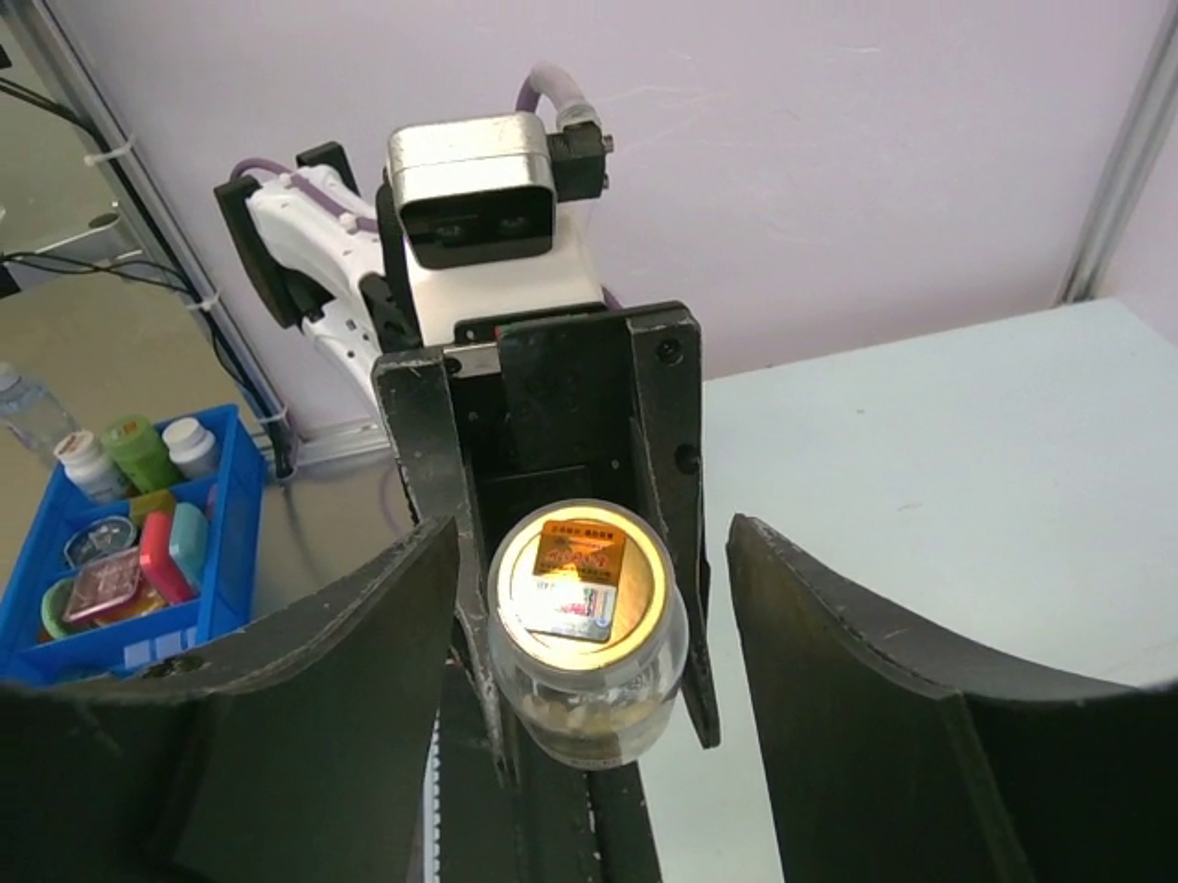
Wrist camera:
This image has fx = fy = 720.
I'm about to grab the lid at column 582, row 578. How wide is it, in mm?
roughly 37 mm
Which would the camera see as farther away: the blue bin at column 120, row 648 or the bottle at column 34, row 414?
the bottle
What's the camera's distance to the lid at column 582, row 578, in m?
roughly 0.151 m
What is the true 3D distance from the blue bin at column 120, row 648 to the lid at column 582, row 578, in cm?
roughly 67.8 cm
